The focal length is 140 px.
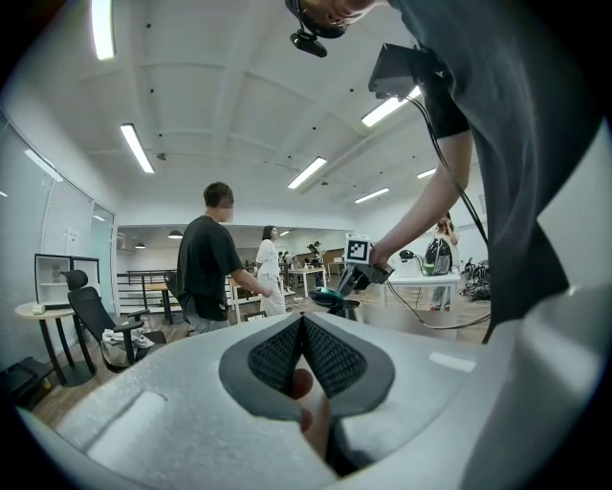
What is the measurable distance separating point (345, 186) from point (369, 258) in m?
5.211

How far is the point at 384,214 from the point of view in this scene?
5.313m

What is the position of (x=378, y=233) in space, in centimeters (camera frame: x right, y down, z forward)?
(314.9, -38.7, 558.5)

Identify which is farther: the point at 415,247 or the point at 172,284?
the point at 415,247

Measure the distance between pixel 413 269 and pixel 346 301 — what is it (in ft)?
4.813

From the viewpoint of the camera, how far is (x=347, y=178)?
172.25 inches

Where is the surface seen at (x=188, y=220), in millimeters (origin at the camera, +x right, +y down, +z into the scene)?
(-2927, -586, 3144)

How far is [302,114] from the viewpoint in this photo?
2.253 metres

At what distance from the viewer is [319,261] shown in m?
5.347

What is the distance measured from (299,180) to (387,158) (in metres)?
2.584

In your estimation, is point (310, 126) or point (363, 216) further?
point (363, 216)

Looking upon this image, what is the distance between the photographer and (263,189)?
442.8 cm

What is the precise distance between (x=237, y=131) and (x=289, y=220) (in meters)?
2.951

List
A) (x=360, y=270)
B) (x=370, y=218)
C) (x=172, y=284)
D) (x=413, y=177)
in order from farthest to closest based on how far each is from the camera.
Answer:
(x=370, y=218)
(x=413, y=177)
(x=172, y=284)
(x=360, y=270)

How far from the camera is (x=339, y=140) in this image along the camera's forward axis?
9.546ft

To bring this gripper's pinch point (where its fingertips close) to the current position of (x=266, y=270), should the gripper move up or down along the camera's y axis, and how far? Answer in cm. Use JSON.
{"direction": "down", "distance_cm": 33.4}

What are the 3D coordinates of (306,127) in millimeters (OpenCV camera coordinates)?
(88, -2457, 2585)

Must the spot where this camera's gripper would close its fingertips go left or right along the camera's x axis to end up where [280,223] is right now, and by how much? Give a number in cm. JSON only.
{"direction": "left", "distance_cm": 70.5}

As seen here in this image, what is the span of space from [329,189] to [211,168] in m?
3.954

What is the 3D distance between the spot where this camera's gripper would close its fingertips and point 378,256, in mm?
330

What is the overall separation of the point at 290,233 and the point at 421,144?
217.41 inches

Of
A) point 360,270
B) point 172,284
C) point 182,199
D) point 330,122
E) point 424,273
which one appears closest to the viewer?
point 360,270

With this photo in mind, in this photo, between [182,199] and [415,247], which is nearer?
[182,199]

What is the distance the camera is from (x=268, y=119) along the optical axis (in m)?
2.321

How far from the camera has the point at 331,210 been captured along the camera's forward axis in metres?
5.871

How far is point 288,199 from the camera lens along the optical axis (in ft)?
15.954

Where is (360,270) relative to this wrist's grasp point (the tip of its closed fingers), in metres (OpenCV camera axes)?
(0.149, 0.019, 0.257)
